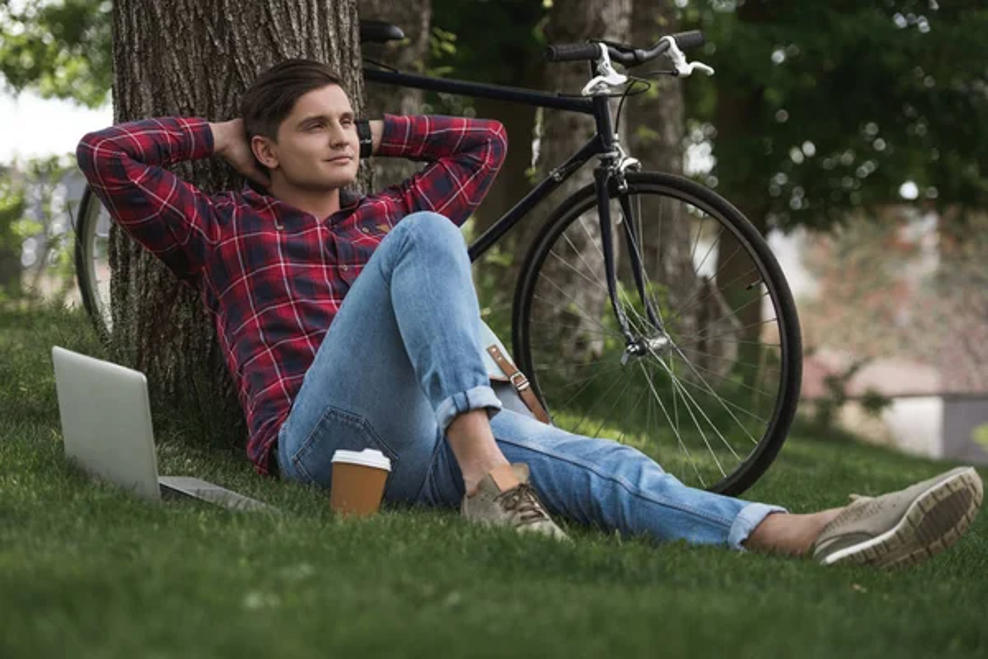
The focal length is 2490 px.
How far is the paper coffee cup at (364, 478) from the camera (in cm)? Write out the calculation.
Endpoints: (364, 449), (364, 516)
Real size ≈ 13.3 cm
Size in pixels = 516 - 449 = 67 px
Distance from the camera = focal length · real size / size in pixels = 2490 · 13.3 / 67 = 494.3 cm
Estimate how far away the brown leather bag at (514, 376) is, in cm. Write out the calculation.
Endpoints: (490, 342), (549, 423)
Real size ≈ 24.1 cm
Size in pixels = √((549 - 490)² + (423 - 342)²) = 100 px
Distance from the camera = focal length · real size / size in pixels = 2490 · 24.1 / 100 = 600.1 cm
